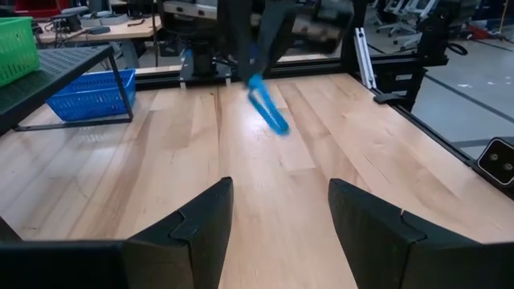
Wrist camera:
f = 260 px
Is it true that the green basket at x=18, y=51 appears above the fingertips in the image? Yes.
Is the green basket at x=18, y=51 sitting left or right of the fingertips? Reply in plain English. Measured against the claw, the green basket lies left.
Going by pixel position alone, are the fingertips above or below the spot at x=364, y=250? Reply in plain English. The fingertips appear above the spot at x=364, y=250 in the photo.
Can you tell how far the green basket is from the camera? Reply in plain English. The distance between the lens and the green basket is 29.1 cm.
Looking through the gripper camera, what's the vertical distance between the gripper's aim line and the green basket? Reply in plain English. Aligning the fingers with the green basket, as seen in the wrist camera, takes a vertical move of 5.7 cm up.
